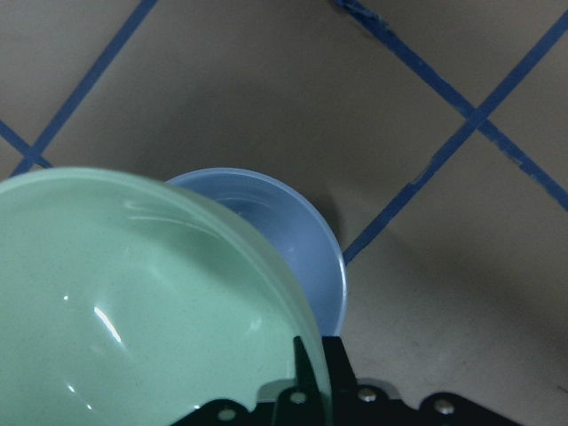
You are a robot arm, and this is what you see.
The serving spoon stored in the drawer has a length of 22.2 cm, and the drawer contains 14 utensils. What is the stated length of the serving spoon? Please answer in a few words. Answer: 22.2 cm
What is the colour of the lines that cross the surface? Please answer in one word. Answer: Blue
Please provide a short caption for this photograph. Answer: A pale green bowl is close to the camera, partly covering a blue bowl on a tiled surface.
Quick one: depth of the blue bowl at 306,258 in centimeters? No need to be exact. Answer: 29 cm
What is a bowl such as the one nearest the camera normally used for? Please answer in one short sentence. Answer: It is normally used for holding or serving food.
